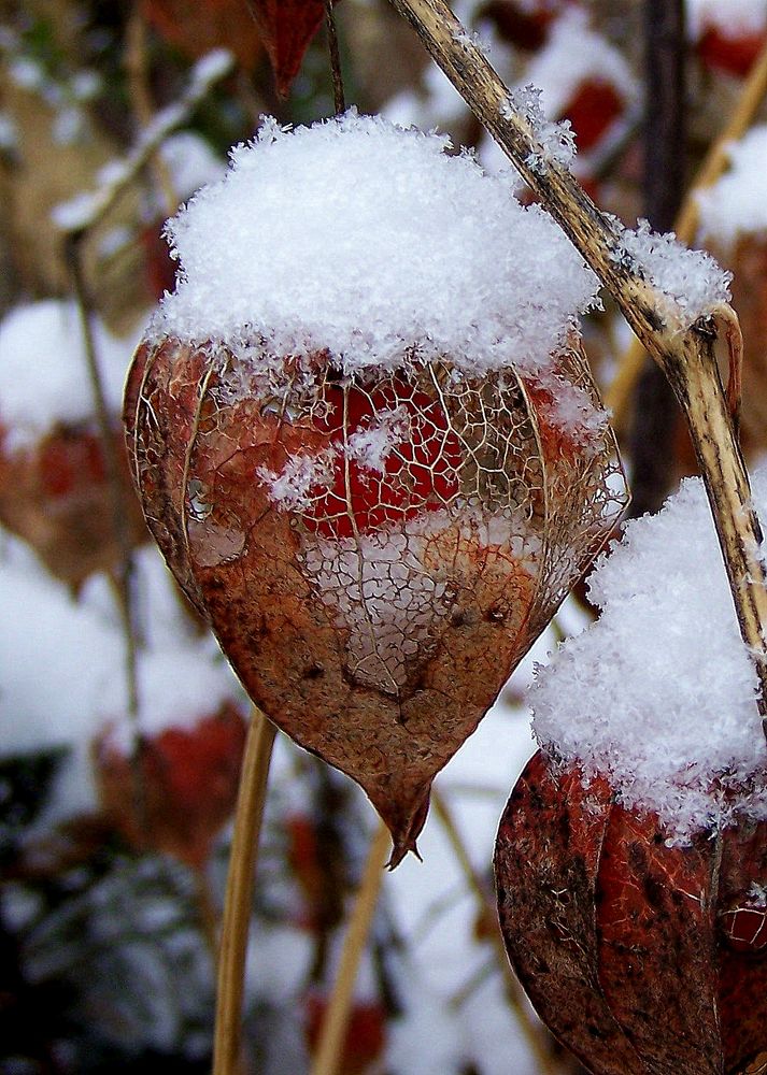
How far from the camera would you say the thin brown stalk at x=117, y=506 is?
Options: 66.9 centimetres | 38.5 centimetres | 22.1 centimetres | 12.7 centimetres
22.1 centimetres
